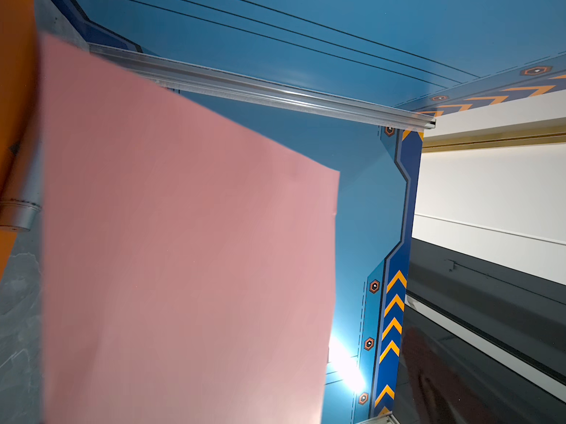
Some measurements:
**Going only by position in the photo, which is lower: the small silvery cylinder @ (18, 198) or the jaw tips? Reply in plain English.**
The jaw tips are lower in the photo.

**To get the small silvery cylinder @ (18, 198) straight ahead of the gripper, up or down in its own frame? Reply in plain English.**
For pointing at the small silvery cylinder @ (18, 198), the required vertical shift in the gripper's own frame is down.

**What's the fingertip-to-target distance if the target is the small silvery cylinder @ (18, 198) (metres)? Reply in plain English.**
Right now, the small silvery cylinder @ (18, 198) is 0.324 metres from the gripper tips.

